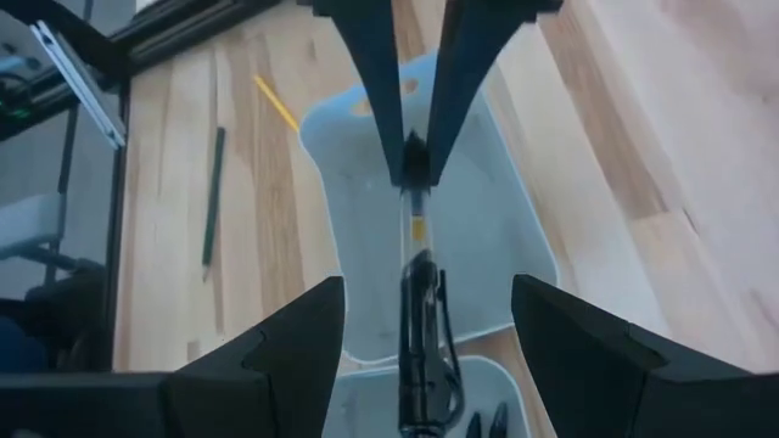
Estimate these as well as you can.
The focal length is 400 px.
**From the camera's view, which side of the gripper, left or right, is the same side the dark green pencil @ (220, 129) is on?**
left

**To come at the yellow pencil @ (265, 90) from its side facing away from the gripper, should you approach it from its left or right, in the camera's view?**
left

**Does hugging the right side of the frame give more or less clearance from the yellow pencil @ (265, 90) than hugging the left side?**
more

**If the arm jogs its gripper a bit to the left in the camera image, does that move it toward or away from the dark green pencil @ (220, 129)?**
toward

